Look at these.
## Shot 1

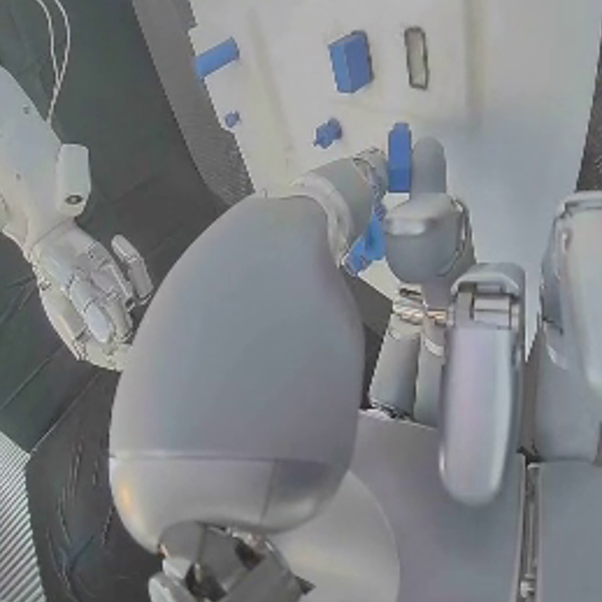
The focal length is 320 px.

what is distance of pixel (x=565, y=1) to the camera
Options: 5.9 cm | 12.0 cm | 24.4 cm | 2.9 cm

5.9 cm

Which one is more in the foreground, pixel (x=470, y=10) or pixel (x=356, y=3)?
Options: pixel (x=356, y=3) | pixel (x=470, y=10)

pixel (x=470, y=10)

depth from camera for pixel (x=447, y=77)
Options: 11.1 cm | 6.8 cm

11.1 cm

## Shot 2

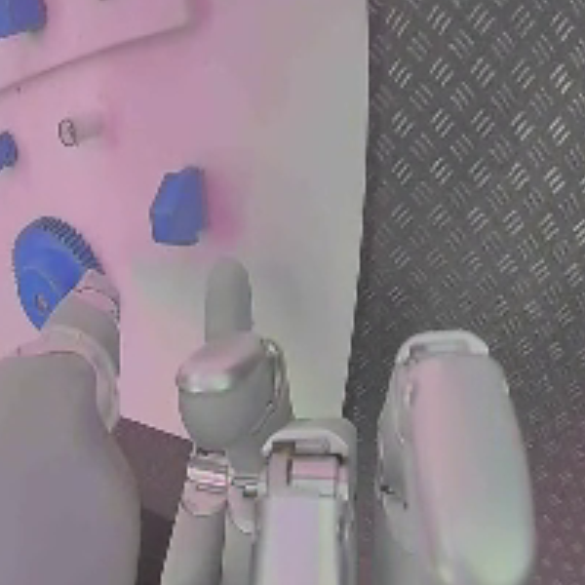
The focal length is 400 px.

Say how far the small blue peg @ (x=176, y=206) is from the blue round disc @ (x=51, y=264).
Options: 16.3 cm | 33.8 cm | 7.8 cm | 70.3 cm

7.8 cm

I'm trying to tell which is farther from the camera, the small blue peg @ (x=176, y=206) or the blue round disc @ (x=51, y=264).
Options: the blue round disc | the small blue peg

the blue round disc

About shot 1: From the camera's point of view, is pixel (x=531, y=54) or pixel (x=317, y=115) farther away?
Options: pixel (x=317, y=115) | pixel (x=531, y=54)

pixel (x=317, y=115)

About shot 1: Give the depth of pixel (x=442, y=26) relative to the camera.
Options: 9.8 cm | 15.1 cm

9.8 cm

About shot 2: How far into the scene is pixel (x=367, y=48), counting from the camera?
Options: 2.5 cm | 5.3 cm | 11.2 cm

11.2 cm

